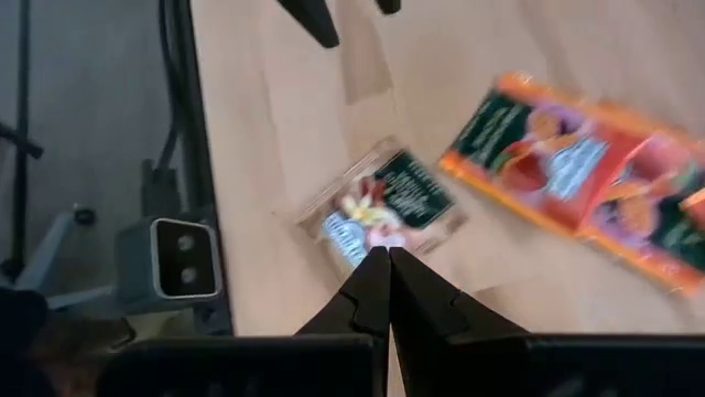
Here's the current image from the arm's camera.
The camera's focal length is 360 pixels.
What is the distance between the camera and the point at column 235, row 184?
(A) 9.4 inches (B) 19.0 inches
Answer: A
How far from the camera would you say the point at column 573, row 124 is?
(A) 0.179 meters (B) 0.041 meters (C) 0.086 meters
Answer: A
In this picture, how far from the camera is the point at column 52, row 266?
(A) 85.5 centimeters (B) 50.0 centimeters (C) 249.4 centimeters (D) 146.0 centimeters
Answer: D
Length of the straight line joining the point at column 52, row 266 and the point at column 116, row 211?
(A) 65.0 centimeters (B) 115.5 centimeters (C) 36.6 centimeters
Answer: C
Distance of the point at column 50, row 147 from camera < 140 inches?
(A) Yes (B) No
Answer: A
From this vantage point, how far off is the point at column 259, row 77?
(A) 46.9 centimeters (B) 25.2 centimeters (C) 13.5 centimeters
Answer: B
